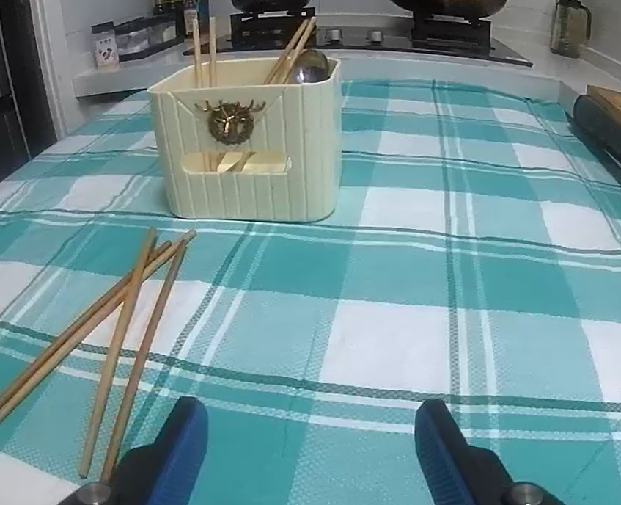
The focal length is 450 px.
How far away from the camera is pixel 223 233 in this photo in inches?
15.22

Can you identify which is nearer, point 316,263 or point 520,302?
point 520,302

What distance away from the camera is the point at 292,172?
371 mm

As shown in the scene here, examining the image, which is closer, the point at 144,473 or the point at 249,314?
the point at 144,473

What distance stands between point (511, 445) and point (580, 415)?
5.2 centimetres

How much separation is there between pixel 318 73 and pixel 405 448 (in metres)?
0.349

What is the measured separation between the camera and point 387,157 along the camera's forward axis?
1.694 feet

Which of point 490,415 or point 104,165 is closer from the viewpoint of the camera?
point 490,415

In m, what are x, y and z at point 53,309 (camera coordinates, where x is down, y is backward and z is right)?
(0.041, -0.311, -0.201)

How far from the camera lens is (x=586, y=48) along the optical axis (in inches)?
38.63

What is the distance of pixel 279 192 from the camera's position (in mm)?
384

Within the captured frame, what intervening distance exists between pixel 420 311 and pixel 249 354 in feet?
0.385

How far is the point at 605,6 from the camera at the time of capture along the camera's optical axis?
83.5 centimetres

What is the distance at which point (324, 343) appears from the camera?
0.276m

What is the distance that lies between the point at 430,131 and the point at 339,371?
0.433m

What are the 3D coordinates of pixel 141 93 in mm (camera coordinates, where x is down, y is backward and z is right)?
(-338, -861, -351)

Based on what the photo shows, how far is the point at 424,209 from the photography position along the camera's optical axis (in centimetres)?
41.0

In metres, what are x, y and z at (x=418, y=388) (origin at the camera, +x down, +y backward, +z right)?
(0.077, -0.243, 0.062)

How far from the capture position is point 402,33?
3.608 ft

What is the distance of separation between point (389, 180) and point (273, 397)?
0.941ft

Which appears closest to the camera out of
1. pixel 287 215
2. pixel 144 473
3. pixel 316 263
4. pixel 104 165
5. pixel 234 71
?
pixel 144 473

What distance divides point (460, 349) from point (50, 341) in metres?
0.281

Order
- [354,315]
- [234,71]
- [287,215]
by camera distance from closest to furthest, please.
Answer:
[354,315] → [287,215] → [234,71]
